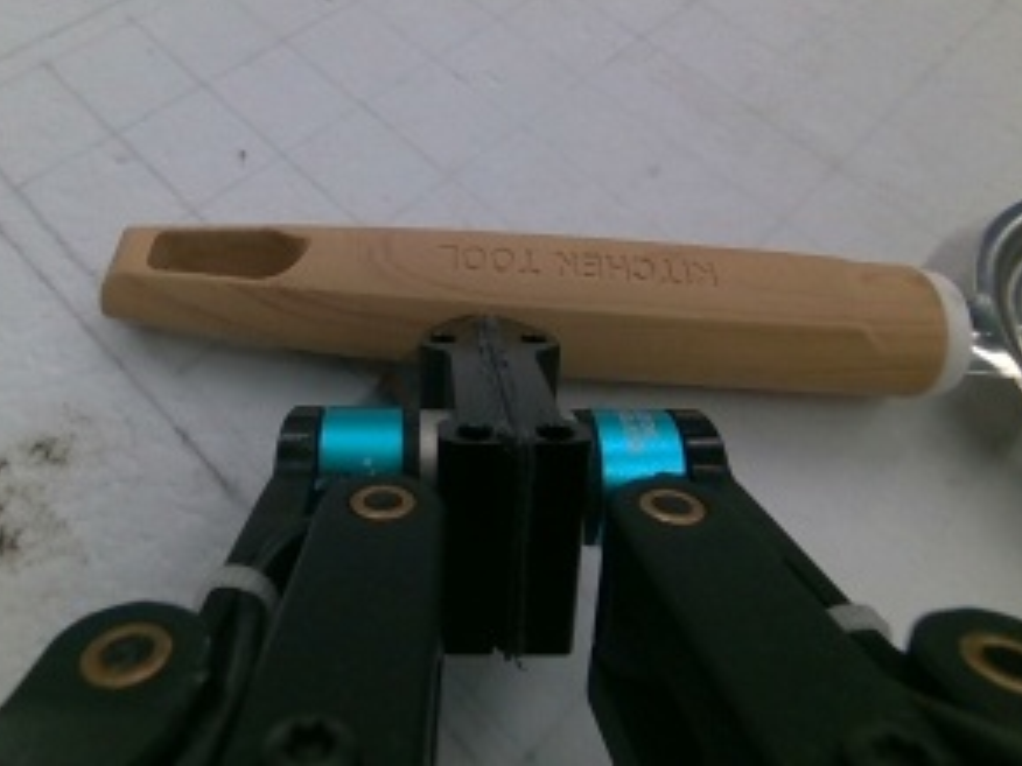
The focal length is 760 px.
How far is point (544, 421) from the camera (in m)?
0.08
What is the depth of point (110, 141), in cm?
13.7
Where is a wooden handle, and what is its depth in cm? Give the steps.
Position in the image: (663, 313)
Edge pixels: (111, 273), (959, 335)
Span in pixels = sqrt((959 - 111)^2 + (335 - 273)^2) = 850 px
Real span: about 12.5 cm
Distance from the camera = focal length * real span / span in pixels = 760 * 12.5 / 850 = 11.2 cm
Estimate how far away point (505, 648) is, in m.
0.08
